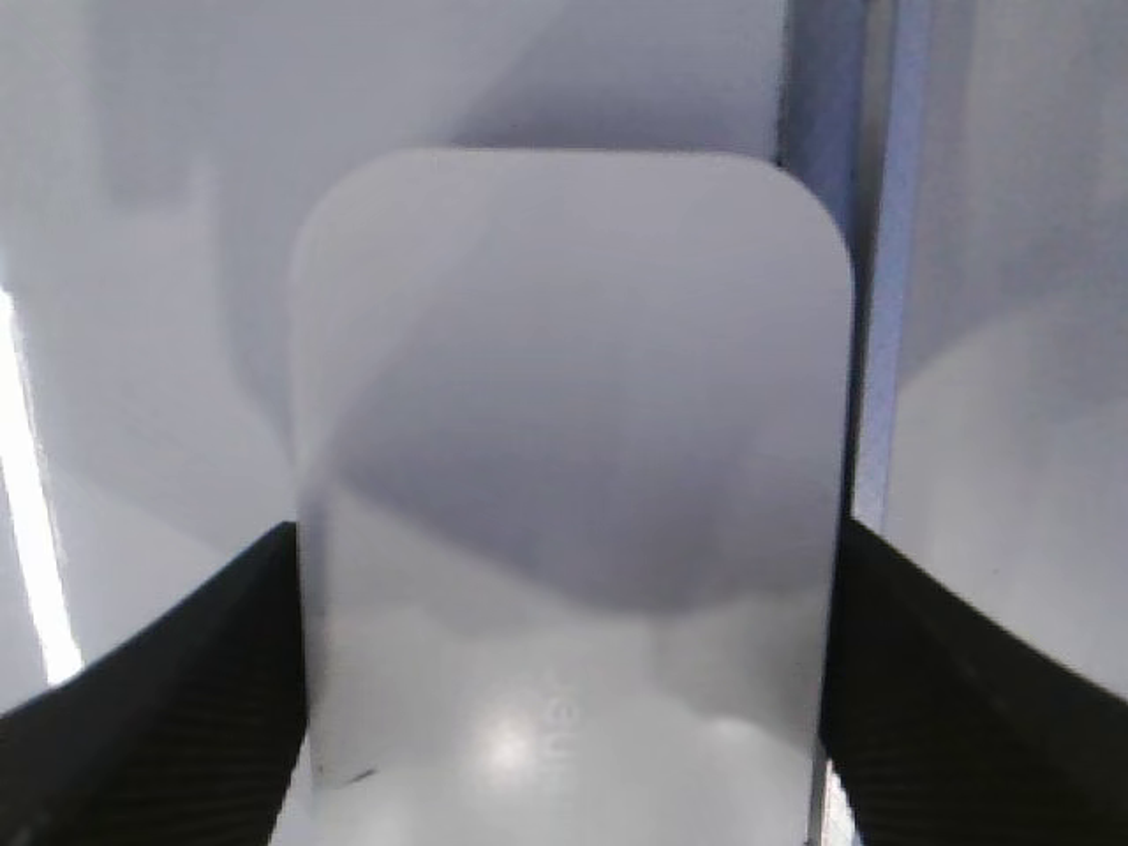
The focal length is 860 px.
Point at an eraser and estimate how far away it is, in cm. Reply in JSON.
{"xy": [564, 406], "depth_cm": 9.8}
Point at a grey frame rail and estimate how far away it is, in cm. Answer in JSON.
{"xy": [894, 265], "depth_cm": 12.7}
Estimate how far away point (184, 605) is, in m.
0.093
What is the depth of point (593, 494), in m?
0.100
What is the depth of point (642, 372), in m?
0.098
